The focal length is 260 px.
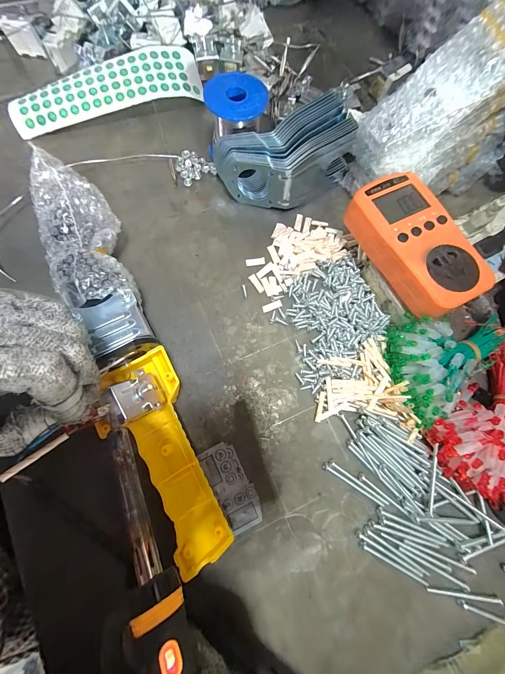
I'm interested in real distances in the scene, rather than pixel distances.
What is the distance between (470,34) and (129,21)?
36.8 cm

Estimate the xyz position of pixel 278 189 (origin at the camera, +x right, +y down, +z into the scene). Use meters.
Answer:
(0.027, -0.155, 0.275)

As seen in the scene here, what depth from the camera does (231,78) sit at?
262mm

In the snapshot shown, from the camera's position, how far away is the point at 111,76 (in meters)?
0.299

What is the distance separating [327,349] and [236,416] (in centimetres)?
10.5

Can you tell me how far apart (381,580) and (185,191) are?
407 mm

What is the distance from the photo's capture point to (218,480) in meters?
0.222

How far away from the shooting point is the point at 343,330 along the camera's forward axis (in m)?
0.256

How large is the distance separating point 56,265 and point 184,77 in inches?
11.11

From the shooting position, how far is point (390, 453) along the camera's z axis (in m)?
0.223

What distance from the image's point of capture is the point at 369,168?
268mm

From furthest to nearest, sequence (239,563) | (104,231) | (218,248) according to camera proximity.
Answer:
(218,248) → (104,231) → (239,563)

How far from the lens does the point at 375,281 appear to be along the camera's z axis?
0.254 metres

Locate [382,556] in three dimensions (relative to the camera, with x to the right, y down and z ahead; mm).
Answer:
(104, 175, 210)

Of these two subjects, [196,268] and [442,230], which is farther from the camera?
[196,268]

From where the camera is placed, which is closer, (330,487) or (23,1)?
(330,487)

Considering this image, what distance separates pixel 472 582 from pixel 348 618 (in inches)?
4.08

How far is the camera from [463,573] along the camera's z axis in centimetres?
20.8

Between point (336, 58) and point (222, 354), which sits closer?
point (222, 354)

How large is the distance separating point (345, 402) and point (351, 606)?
15.3 cm

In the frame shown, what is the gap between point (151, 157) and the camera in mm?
297

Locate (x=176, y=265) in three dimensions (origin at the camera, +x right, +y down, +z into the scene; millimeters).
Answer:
(-78, -74, 274)

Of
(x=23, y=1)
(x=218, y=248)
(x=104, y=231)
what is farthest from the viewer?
(x=23, y=1)
